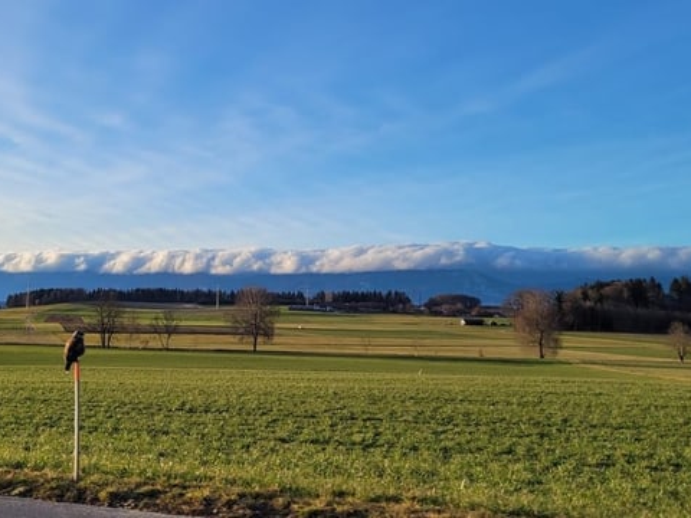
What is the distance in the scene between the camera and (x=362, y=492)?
820cm

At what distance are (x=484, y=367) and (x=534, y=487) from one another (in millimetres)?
49741

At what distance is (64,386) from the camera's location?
2710cm

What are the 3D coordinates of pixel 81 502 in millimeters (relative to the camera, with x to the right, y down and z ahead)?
(-2457, 2271, 7524)

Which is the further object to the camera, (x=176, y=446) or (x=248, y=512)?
(x=176, y=446)

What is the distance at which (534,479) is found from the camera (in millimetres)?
11928

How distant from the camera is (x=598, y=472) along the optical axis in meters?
12.9

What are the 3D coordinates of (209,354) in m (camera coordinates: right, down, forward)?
(-11.76, 8.29, 70.06)

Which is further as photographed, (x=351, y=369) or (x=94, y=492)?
(x=351, y=369)

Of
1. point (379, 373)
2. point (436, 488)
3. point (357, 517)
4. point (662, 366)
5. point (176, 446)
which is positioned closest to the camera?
point (357, 517)

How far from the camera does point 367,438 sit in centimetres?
1608

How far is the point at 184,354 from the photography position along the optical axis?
69293 mm

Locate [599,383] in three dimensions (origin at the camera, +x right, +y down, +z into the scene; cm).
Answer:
(1072, 526, 3440)

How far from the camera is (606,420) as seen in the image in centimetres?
1894

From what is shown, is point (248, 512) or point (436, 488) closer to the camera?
point (248, 512)

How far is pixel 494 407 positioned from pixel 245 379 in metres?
15.3

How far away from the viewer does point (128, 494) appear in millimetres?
7728

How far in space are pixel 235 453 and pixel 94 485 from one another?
5.98 metres

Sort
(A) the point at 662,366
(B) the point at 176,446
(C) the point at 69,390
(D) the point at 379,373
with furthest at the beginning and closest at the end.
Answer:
(A) the point at 662,366 → (D) the point at 379,373 → (C) the point at 69,390 → (B) the point at 176,446

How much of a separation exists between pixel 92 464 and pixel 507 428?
10.1 meters

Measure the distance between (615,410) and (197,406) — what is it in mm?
10761

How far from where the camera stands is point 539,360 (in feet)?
246

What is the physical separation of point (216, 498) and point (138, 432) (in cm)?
943
